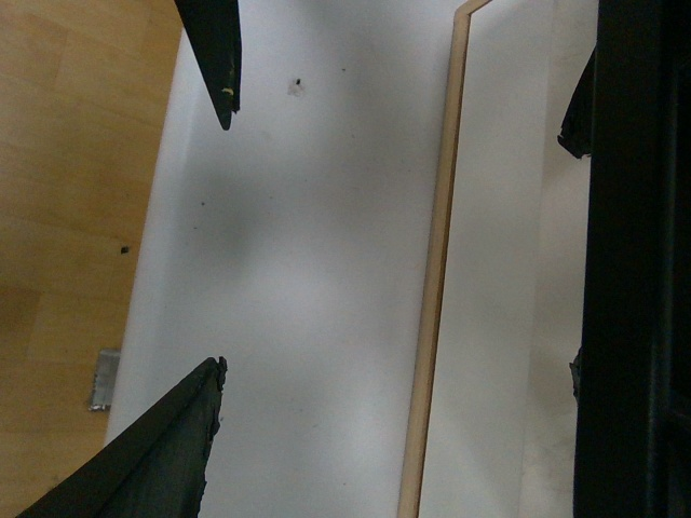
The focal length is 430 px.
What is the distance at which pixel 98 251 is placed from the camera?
0.840 metres

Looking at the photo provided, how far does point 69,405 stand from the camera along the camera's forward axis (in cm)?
80.1

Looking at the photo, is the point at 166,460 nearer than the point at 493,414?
Yes

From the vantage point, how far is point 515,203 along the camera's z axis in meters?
0.223

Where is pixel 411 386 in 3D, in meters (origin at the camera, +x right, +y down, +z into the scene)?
(0.040, 0.075, 0.262)

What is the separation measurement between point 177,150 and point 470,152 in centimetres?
16.5

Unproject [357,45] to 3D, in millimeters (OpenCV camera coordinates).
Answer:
(7, -127, 249)

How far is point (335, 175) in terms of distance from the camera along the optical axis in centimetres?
23.7

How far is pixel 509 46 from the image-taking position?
0.247 m

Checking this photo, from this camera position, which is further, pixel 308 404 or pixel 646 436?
pixel 308 404

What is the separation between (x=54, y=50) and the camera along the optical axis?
0.823 metres

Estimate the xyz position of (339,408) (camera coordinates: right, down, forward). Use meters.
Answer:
(-0.004, 0.078, 0.233)

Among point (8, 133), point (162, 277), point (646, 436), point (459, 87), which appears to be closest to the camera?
point (646, 436)

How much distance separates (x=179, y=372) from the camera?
18.8 cm

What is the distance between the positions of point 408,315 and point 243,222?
0.116 metres

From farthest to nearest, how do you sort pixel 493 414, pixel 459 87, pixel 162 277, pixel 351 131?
pixel 459 87 → pixel 351 131 → pixel 493 414 → pixel 162 277

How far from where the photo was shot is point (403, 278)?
261mm

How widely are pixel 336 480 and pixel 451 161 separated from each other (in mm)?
200

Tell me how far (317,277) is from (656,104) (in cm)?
17.3

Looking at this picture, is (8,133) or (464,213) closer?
(464,213)

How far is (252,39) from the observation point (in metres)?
0.213

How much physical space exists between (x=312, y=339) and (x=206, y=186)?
0.093 meters
